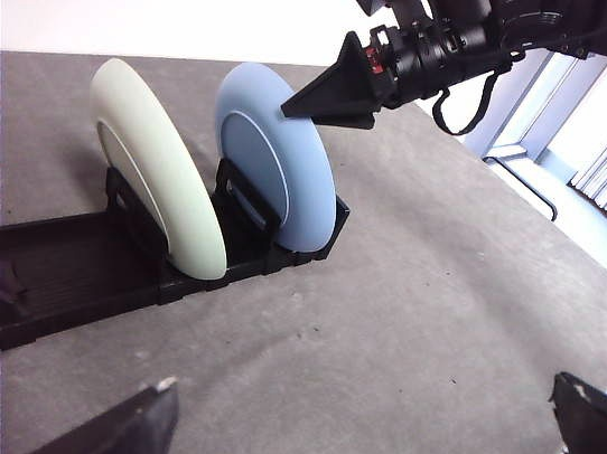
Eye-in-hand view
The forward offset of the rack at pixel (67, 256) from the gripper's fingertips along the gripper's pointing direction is 33 cm.
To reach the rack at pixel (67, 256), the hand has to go left.
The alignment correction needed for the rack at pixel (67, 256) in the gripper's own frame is 27 cm left and 8 cm down.
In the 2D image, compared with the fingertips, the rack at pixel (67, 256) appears higher.
